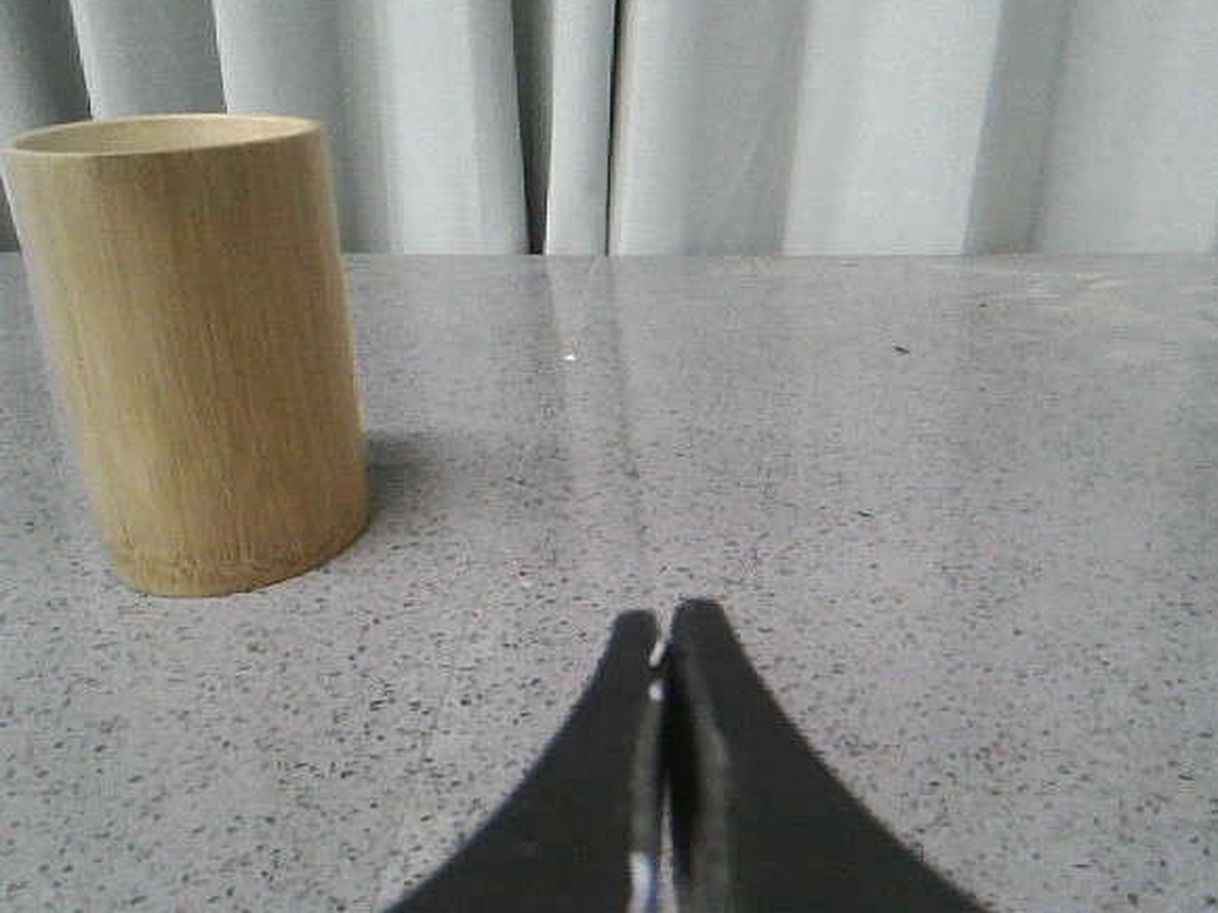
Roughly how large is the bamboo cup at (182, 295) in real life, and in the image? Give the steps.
Physical span ≈ 14.7 cm
Endpoints: (158, 116), (223, 591)
Span in the image = sqrt((223 - 158)^2 + (591 - 116)^2) = 479 px
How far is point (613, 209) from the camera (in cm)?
67.8
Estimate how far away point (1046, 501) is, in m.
0.35
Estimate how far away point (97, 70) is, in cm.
65.1
